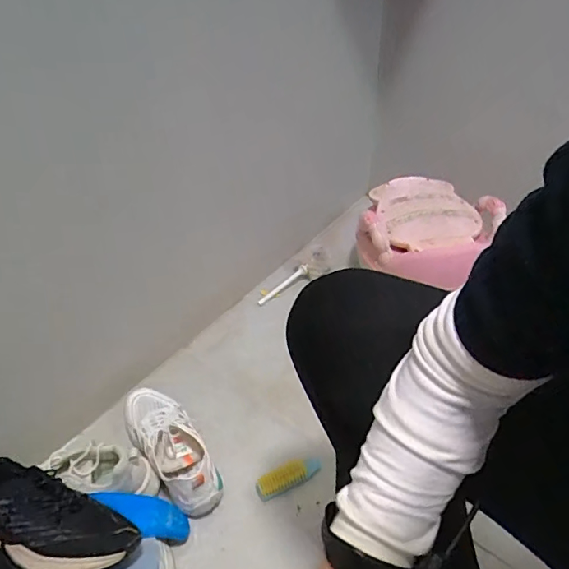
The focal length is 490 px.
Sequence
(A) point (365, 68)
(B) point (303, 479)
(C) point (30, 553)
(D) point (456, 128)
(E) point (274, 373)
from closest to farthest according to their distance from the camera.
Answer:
1. (C) point (30, 553)
2. (B) point (303, 479)
3. (E) point (274, 373)
4. (A) point (365, 68)
5. (D) point (456, 128)

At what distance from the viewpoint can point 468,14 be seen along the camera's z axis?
1.432 metres

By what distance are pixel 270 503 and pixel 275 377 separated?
27.4 centimetres

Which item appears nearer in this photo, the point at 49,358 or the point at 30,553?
the point at 30,553

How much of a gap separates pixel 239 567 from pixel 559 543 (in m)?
0.483

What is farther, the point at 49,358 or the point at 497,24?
the point at 497,24

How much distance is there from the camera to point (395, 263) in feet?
3.283

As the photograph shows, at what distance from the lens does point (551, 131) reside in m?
1.766

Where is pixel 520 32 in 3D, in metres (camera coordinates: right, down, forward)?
(0.757, -0.810, 1.570)

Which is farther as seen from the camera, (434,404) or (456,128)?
(456,128)

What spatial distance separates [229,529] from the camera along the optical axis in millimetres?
796

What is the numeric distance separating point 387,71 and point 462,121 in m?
0.415

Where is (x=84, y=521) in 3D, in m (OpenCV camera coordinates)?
(-0.279, 0.330, 0.681)

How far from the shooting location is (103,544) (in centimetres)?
65.7

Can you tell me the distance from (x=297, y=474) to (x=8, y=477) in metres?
0.450

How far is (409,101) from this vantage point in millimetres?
1489

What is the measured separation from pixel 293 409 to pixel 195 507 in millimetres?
275

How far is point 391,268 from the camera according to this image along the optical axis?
3.299 feet

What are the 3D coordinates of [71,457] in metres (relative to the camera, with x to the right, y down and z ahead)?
(-0.346, 0.282, 0.796)

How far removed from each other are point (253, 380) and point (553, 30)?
150.3 centimetres

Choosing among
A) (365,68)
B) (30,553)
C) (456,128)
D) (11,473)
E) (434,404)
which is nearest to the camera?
(434,404)

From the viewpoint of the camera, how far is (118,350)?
102.4 centimetres

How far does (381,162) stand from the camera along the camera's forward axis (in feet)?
5.046
